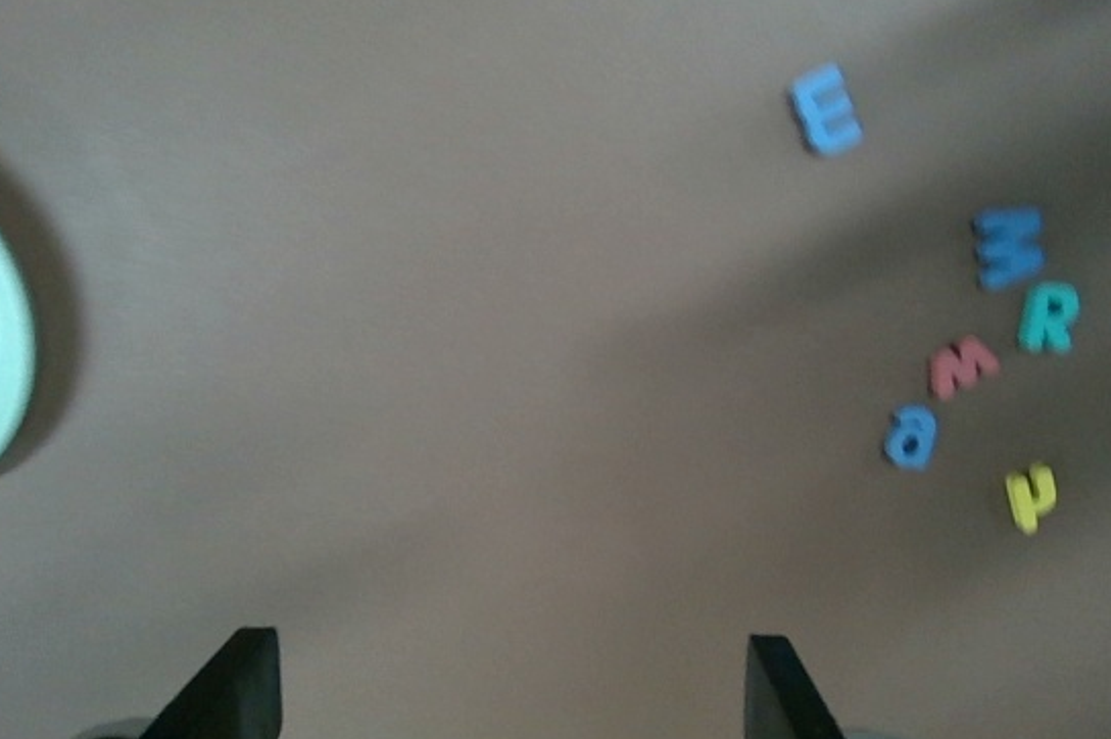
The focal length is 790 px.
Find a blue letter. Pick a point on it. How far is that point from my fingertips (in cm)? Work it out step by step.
Where the fingertips would meet: pixel (514, 673), depth ~ 16.4 cm
Blue letter: pixel (817, 94), depth ~ 38.4 cm
Forward = object depth - fingertip depth = 38.4 - 16.4 = 22.0 cm
Right of the fingertips ~ 13.4 cm
Down from the fingertips ~ -19.8 cm
Straight-line distance = sqrt(forward**2 + right**2 + down**2) = sqrt(22.0**2 + 13.4**2 + (-19.8)**2) = 32.5 cm
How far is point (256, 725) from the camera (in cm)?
14.0
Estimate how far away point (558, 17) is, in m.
0.37
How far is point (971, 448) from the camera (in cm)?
44.5
